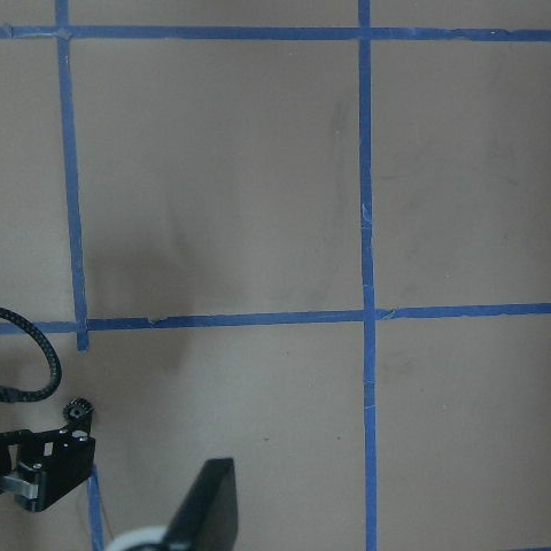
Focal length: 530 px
The TCP must translate sideways to align with the small black toothed bearing gear near (78, 408), by 25.0 centimeters to the left.
Only counting the approach direction, the small black toothed bearing gear near (78, 408) is forward of the fingertip plane by 28.9 centimeters.
